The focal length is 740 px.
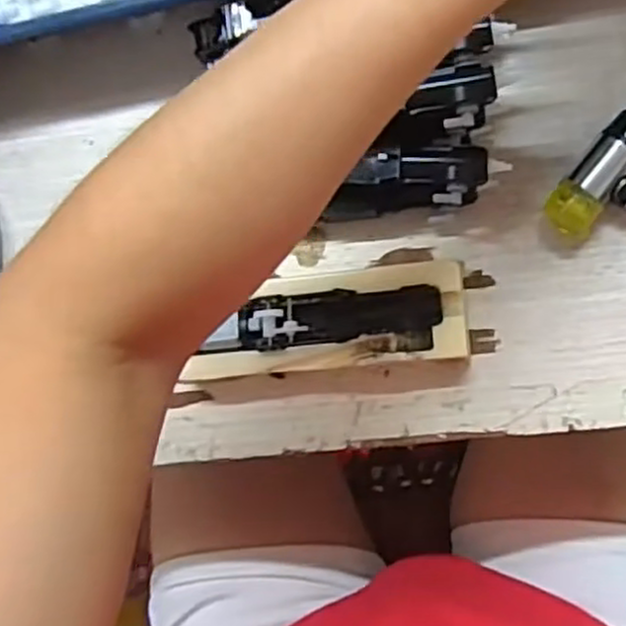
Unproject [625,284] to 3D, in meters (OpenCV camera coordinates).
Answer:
(0.148, -0.013, 0.334)

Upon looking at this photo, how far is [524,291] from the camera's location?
1.148 feet

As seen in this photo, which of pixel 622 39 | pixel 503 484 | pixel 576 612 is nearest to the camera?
pixel 622 39

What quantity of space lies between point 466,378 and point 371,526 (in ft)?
0.858

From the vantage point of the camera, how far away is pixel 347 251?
1.226ft

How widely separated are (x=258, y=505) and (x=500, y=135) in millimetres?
318

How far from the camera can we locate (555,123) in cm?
34.6

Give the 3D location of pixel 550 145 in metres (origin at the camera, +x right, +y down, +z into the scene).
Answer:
(0.118, -0.083, 0.347)

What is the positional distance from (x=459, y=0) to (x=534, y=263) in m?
0.165

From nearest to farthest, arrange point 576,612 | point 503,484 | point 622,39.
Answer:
1. point 622,39
2. point 576,612
3. point 503,484

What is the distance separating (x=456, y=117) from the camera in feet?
1.023

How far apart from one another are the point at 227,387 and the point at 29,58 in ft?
0.716

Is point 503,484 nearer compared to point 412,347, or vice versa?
point 412,347

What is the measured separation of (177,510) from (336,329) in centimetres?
25.2

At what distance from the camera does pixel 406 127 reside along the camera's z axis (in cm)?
32.7

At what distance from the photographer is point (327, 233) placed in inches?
14.71

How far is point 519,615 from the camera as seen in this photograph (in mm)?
418

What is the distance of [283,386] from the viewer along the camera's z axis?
1.254 feet

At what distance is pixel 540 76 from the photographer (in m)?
0.351

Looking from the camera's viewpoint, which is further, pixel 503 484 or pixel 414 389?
pixel 503 484

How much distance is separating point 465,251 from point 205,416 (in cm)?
15.3

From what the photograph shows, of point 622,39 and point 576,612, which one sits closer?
point 622,39

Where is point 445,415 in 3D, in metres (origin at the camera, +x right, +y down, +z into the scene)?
(0.065, 0.047, 0.355)
